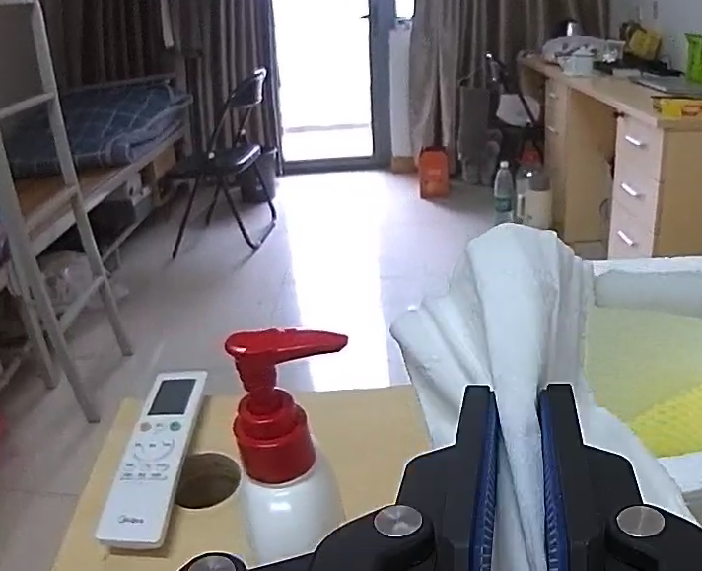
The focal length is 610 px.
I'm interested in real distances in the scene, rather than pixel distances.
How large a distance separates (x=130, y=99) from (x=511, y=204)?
2.141 metres

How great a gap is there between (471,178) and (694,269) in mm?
3131

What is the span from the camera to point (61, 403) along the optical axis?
1778 millimetres

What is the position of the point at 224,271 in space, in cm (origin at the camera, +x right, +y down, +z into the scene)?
(-55.1, -5.3, 258.9)

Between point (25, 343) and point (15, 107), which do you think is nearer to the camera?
point (15, 107)

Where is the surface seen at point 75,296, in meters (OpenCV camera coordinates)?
(-0.990, 0.051, 2.001)

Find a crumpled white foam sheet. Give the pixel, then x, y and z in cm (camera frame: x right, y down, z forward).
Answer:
(512, 290), at (3.5, 0.1, 12.8)

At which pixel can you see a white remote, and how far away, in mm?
(157, 458), 414 mm

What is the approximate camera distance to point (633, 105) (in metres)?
1.691

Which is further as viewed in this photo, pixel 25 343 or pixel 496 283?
pixel 25 343

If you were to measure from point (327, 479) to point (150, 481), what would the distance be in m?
0.227

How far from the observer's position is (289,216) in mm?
3116

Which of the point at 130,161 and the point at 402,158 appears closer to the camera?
the point at 130,161

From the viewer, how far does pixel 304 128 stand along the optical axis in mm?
3774

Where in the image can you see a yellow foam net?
(699, 413)

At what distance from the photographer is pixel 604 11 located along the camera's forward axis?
10.160 ft

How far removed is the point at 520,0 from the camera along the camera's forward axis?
10.350 ft

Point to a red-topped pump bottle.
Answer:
(280, 448)

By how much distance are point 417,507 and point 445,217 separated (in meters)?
2.912

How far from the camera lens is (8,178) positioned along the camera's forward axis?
1.444 metres

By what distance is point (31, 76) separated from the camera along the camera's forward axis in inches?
121.89
